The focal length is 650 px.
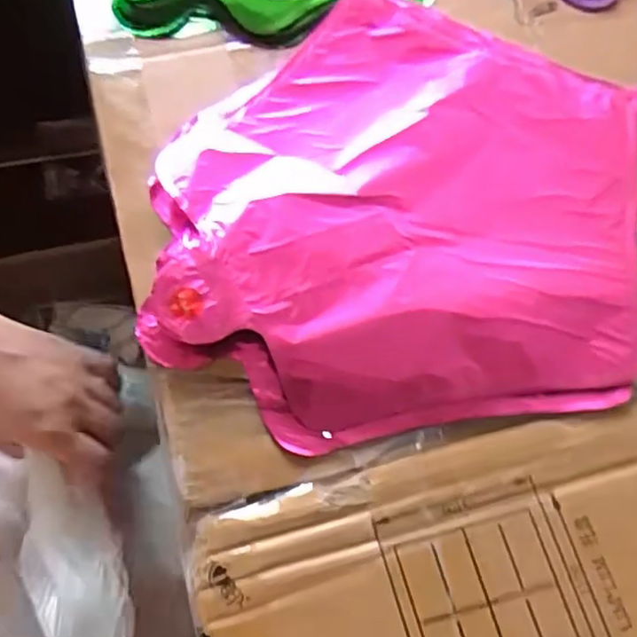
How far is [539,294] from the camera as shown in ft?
1.041

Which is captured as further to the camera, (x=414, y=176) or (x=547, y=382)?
(x=414, y=176)

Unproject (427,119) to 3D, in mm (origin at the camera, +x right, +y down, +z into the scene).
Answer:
(56, -103, 354)

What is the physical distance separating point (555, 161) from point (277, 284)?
0.535ft

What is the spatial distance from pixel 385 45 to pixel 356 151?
0.243ft

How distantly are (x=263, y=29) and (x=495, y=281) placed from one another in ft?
0.640

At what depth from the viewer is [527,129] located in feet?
1.181

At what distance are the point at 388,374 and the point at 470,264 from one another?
0.232 feet

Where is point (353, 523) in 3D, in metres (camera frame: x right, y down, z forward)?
(0.015, 0.089, 0.275)

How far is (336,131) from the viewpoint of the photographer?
13.66 inches

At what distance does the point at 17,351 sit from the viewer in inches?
14.61

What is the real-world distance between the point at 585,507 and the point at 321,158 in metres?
0.206

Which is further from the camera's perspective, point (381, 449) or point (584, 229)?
point (584, 229)

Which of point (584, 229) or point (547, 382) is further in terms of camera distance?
point (584, 229)

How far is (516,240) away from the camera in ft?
1.079

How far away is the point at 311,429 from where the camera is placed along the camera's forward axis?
28.9cm

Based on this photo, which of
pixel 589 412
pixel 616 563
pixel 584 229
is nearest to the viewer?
pixel 616 563

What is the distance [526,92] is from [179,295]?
0.716 feet

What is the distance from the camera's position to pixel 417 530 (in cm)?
27.6

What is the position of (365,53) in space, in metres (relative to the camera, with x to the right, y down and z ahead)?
(0.025, -0.143, 0.372)

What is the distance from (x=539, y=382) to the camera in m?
0.303

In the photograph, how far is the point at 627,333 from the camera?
0.313 meters

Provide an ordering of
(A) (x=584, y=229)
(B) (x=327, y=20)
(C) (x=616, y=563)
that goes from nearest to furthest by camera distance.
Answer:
1. (C) (x=616, y=563)
2. (A) (x=584, y=229)
3. (B) (x=327, y=20)
